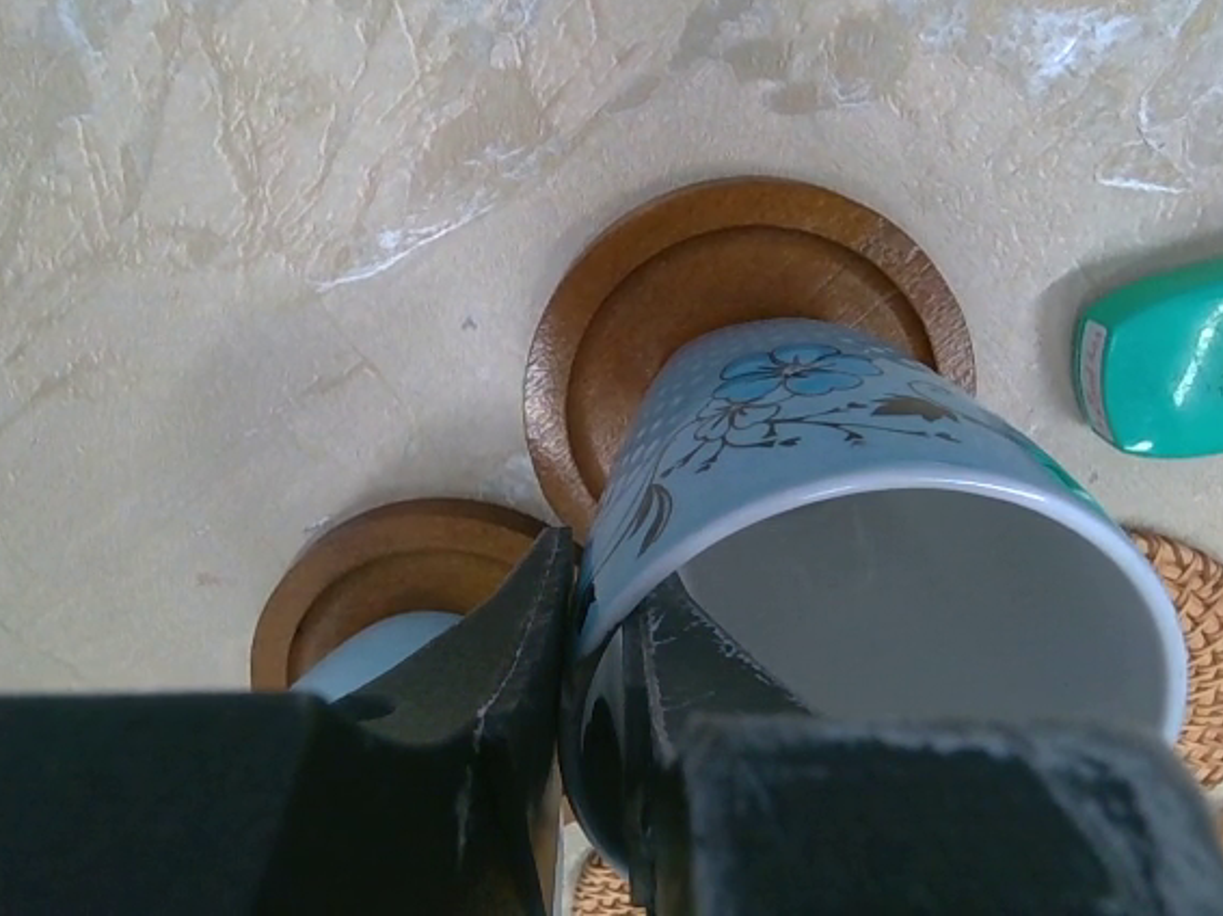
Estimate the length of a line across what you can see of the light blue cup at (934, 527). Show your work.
Physical span ≈ 6.8 cm
Edge pixels: (596, 517), (1123, 534)
Span in the image = √((1123 - 596)² + (534 - 517)²) = 527 px
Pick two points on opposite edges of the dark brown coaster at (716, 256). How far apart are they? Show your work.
Physical span ≈ 9.9 cm
Edge pixels: (526, 402), (923, 254)
Span in the image = √((923 - 526)² + (402 - 254)²) = 424 px
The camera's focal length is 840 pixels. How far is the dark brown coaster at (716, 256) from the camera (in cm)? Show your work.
Depth = focal length × physical span / span in the image = 840 × 9.9 / 424 = 19.6 cm
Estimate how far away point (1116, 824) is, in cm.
3.0
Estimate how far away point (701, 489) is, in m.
0.103
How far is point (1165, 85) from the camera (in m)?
0.190
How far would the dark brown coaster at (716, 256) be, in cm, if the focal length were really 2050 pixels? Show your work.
Depth = focal length × physical span / span in the image = 2050 × 9.9 / 424 = 47.9 cm
